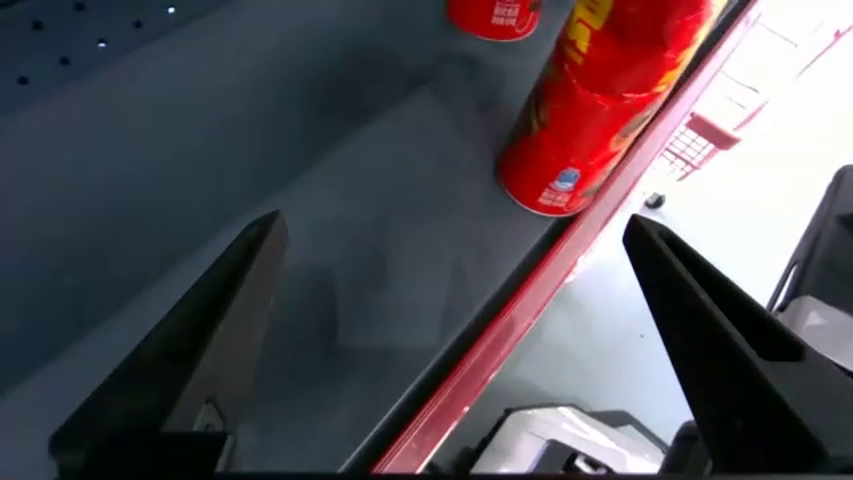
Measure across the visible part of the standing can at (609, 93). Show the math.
Actual span ≈ 5.5 cm
Edges: (552, 57), (649, 119)
Apparent span = √((649 - 552)² + (119 - 57)²) = 115 px
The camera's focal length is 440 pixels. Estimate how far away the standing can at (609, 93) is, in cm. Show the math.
Depth = focal length × actual span / apparent span = 440 × 5.5 / 115 = 21.0 cm
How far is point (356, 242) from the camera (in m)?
0.249
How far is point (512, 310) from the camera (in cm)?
24.2
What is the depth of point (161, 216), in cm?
24.3
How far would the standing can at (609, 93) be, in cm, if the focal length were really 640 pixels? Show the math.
Depth = focal length × actual span / apparent span = 640 × 5.5 / 115 = 30.6 cm
